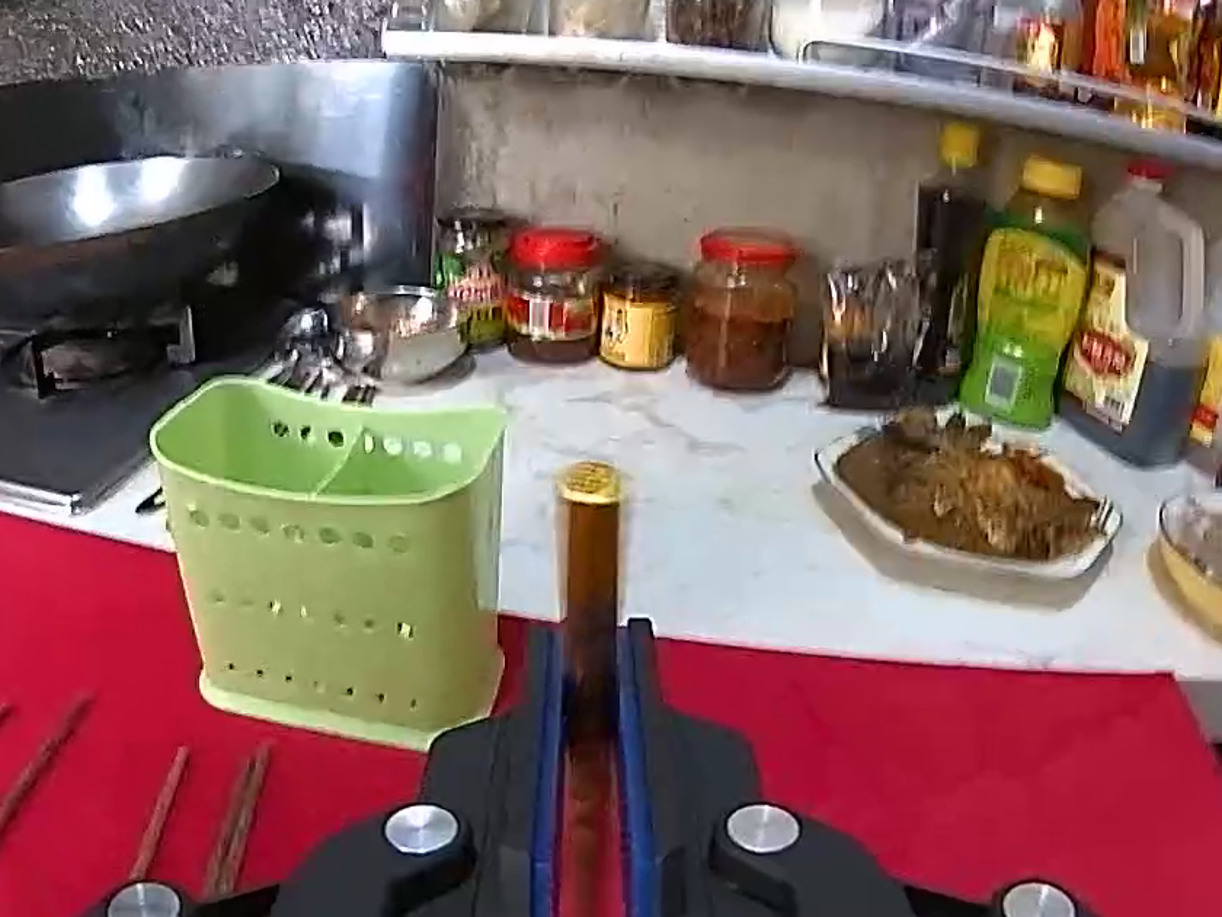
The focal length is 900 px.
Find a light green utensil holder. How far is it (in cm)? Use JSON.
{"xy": [335, 558], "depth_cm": 34.2}
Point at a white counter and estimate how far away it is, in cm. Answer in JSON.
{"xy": [720, 485], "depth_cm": 62.9}
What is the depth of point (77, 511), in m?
0.53
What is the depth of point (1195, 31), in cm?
56.6
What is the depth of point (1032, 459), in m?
0.63
